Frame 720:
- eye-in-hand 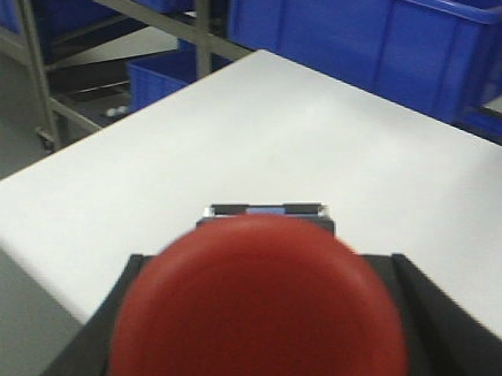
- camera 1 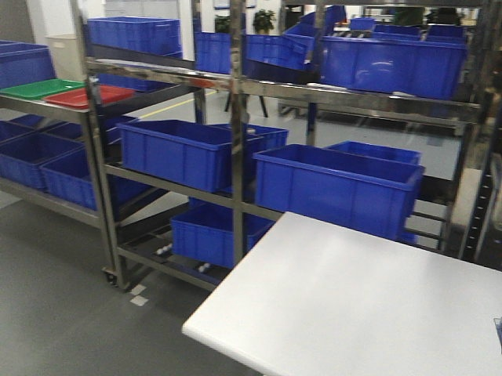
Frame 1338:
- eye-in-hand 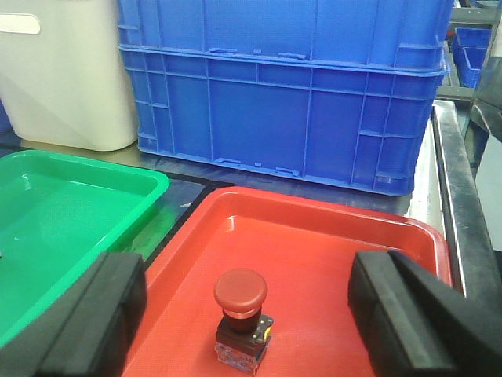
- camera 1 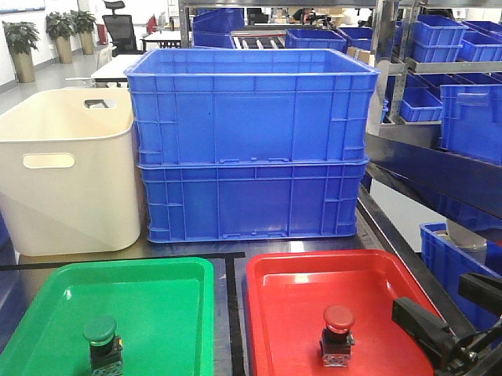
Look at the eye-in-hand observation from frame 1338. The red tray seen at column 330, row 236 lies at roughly 43.4 cm from the camera.
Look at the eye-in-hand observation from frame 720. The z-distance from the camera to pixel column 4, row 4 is 168.0 cm.
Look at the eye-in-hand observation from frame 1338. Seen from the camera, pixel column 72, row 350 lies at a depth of 7.2 cm.
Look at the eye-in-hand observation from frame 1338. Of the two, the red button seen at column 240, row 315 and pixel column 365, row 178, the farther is pixel column 365, row 178.
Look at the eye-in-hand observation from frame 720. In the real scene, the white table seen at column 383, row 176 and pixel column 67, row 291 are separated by 35.3 cm, point to point.
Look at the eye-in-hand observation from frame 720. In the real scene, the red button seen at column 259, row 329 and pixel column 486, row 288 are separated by 50.1 cm, point to point.
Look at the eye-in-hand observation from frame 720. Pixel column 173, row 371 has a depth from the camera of 7.6 cm.
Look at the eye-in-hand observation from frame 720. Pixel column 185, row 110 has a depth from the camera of 74.4 cm.
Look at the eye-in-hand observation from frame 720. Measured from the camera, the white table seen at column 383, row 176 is 64.4 cm away.
